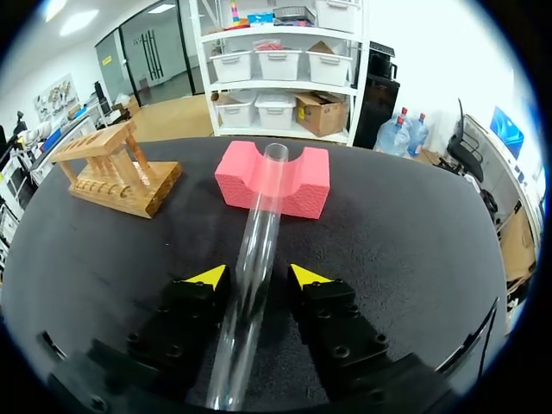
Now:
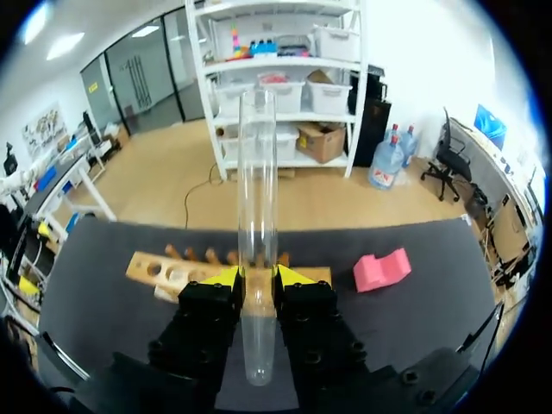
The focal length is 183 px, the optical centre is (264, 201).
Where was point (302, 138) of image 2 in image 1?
[300, 108]
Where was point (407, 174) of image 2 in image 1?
hidden
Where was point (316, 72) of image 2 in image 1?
[318, 44]
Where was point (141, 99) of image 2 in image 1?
[153, 71]
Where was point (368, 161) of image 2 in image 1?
[372, 143]
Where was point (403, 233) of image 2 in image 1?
[348, 155]
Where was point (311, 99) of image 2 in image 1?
[308, 67]
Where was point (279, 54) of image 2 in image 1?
[276, 24]
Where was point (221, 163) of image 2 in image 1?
[217, 129]
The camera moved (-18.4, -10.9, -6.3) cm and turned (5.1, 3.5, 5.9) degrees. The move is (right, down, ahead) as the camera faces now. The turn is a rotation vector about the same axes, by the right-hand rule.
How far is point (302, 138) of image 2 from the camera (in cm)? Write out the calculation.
Match in image 1: (300, 108)
Lens distortion: too large to triangulate
Depth by eye ≈ 143.3 cm
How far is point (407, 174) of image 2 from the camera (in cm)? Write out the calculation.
Match in image 1: hidden, so can't triangulate
Depth by eye ≈ 151.5 cm
